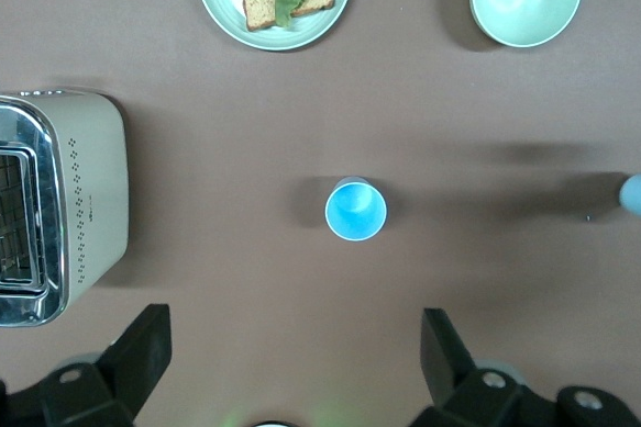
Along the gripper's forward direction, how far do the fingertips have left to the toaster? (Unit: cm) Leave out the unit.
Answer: 26
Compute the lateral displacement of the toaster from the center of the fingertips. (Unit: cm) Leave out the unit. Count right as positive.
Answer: -27
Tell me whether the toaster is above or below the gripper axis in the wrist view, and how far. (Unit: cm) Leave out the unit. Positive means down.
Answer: -6
